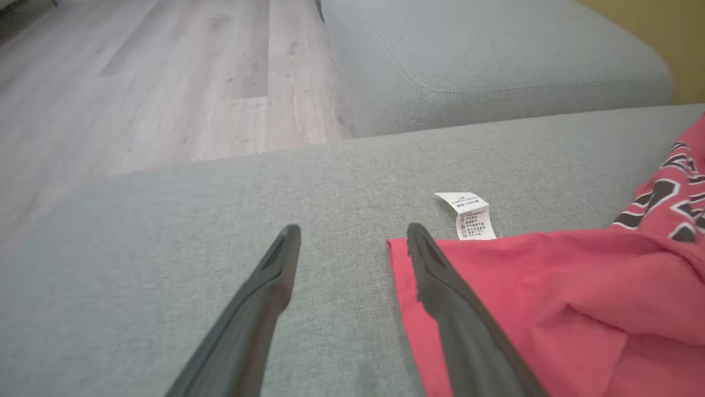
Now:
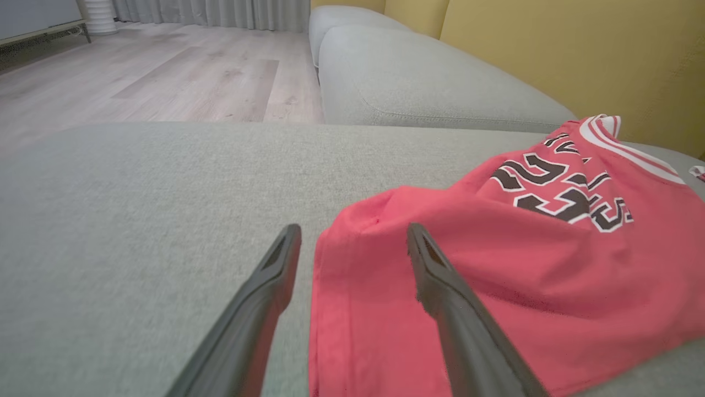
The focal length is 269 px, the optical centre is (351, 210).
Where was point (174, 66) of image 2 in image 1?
[155, 21]
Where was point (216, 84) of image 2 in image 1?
[206, 39]
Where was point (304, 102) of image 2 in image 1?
[310, 49]
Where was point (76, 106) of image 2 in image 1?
[64, 93]
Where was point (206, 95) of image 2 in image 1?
[199, 56]
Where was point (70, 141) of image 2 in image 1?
[76, 243]
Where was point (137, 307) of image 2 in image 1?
out of view
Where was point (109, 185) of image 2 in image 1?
[153, 344]
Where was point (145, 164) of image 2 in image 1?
[184, 289]
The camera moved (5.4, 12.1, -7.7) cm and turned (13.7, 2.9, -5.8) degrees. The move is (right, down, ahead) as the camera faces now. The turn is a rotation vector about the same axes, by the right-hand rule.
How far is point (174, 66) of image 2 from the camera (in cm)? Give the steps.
In image 1: (155, 21)
Lens distortion: too large to triangulate
Estimated depth ≈ 165.5 cm
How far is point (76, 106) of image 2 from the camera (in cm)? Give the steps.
In image 1: (64, 93)
Lens distortion: too large to triangulate
Estimated depth ≈ 111.9 cm
